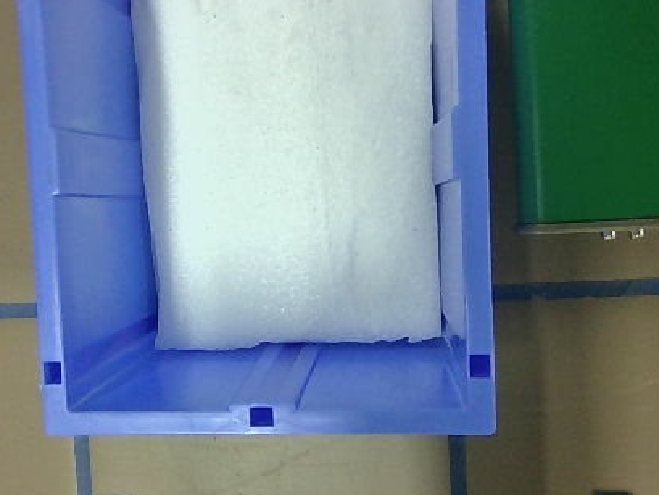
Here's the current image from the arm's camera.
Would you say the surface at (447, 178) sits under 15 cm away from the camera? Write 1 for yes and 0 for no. 0
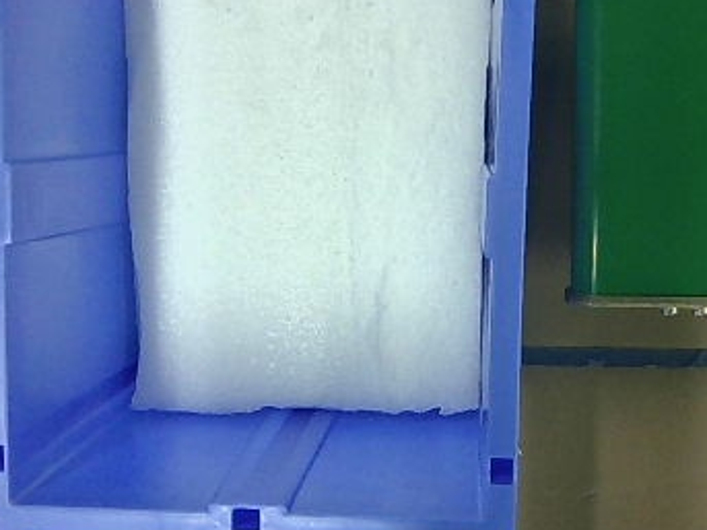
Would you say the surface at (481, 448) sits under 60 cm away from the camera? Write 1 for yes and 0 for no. 1
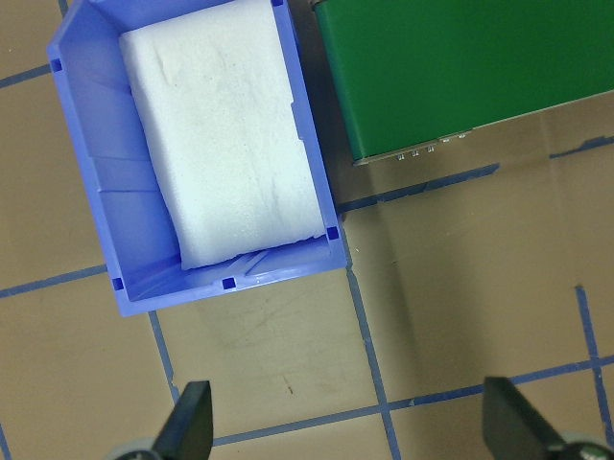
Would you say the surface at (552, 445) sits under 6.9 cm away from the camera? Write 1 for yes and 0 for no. 0
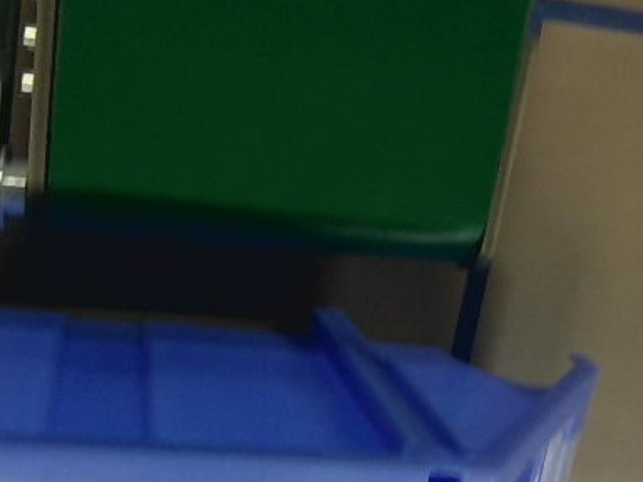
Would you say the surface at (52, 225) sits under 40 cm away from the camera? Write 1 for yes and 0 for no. 1
